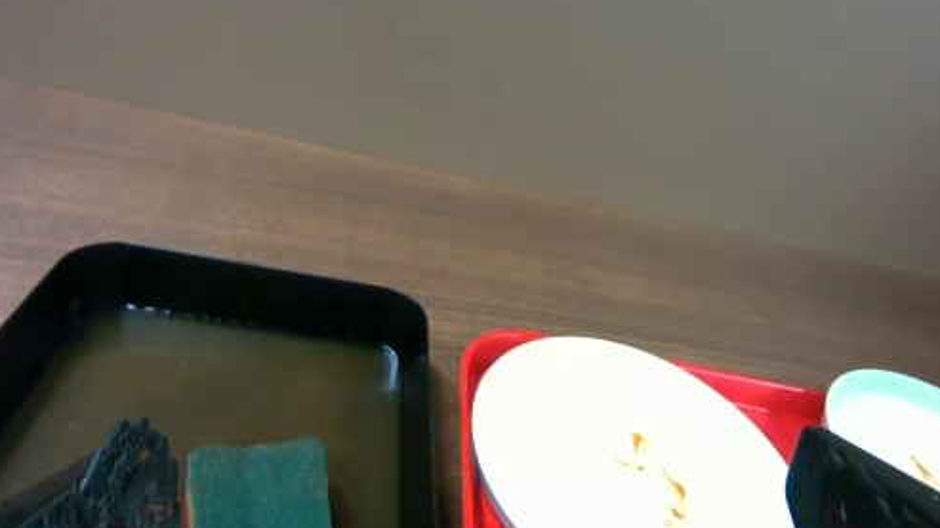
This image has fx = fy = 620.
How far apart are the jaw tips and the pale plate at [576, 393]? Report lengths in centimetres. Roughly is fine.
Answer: roughly 29 centimetres
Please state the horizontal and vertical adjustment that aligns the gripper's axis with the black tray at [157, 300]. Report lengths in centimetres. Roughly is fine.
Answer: left: 18 centimetres; down: 10 centimetres
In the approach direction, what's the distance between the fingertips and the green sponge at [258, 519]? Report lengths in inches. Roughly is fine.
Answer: roughly 3 inches
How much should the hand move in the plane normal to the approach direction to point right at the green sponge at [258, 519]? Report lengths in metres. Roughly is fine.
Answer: left: 0.08 metres; down: 0.12 metres
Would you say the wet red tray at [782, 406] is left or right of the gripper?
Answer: right
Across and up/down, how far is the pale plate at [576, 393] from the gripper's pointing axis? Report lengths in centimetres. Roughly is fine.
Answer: right: 6 centimetres; down: 17 centimetres
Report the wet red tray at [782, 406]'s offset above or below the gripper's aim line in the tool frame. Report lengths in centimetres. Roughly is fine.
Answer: down: 22 centimetres
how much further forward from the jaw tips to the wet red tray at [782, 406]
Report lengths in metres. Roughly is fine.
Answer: roughly 0.26 metres
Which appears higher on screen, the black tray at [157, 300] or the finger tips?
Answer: the black tray at [157, 300]
